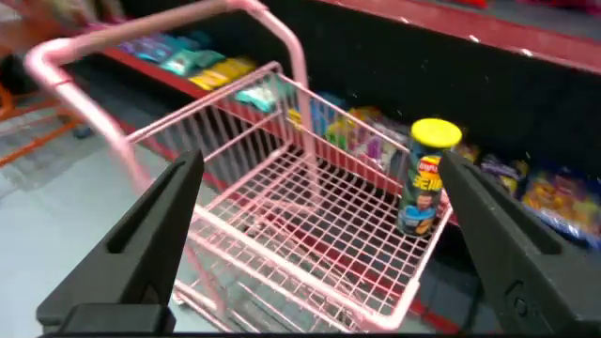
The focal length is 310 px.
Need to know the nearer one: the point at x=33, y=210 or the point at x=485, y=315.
the point at x=485, y=315
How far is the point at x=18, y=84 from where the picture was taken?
1.665 m
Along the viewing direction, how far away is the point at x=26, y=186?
1.328 m
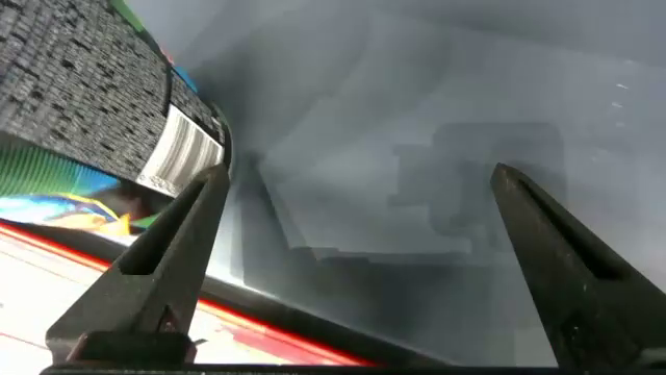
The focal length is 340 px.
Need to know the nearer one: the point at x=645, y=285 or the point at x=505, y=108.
the point at x=645, y=285
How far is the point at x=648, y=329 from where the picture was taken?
0.068 m
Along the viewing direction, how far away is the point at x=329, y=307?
0.132 m
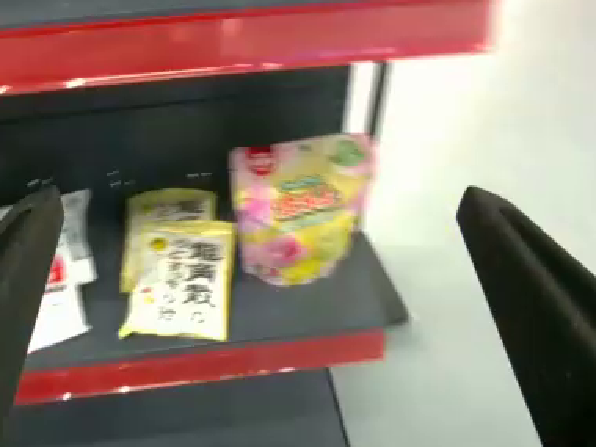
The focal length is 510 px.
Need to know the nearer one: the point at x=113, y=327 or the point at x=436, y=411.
the point at x=113, y=327
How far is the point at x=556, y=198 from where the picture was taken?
1.715 m
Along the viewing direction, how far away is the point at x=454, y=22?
0.373 m
